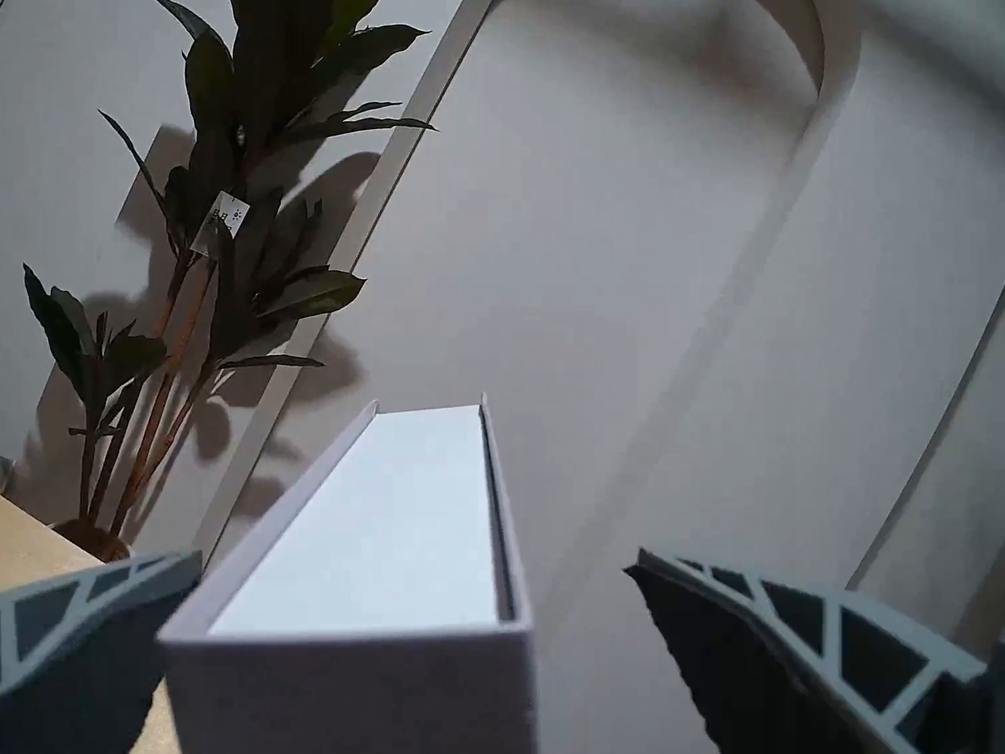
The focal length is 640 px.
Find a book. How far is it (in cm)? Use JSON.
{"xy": [349, 664], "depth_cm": 6.3}
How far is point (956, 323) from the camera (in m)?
1.217
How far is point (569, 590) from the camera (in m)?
1.372
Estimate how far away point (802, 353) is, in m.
1.265
